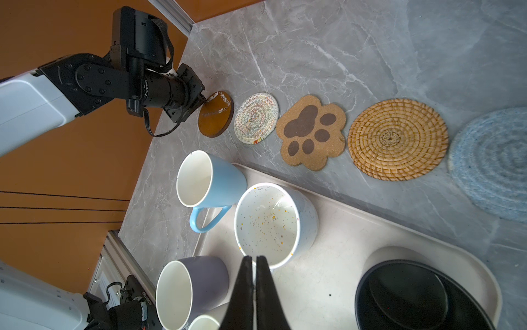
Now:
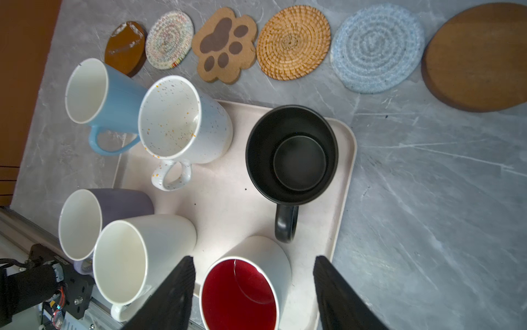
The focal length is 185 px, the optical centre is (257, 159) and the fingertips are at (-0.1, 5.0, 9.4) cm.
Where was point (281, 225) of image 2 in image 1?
out of view
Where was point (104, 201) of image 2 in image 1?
[193, 275]
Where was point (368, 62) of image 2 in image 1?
[514, 180]
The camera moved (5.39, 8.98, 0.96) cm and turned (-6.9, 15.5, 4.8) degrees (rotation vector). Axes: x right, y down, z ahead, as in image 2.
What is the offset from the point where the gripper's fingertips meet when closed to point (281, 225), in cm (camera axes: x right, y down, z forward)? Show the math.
Match in image 1: out of view, so can't triangulate
Depth ≈ 17.2 cm
Right of the camera ≈ 2.2 cm
Down from the camera ≈ 5.7 cm
From the fingertips = (right, down, depth) - fingertips = (2.2, 5.7, 17.2) - (-0.1, 5.0, 9.4) = (2.3, 0.7, 7.8) cm
Would the fingertips close on that exact spot? no
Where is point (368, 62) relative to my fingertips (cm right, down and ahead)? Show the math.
Match in image 1: (514, 180)
Lens distortion: small, but non-square pixels can throw off triangulation
Depth ≈ 23.3 cm
Right of the camera ≈ 14.1 cm
Down from the camera ≈ -11.5 cm
From the fingertips = (right, down, depth) - fingertips = (14.1, -11.5, 23.3) - (-0.1, 5.0, 9.4) = (14.2, -16.5, 13.9) cm
Would the fingertips close on that exact spot? no
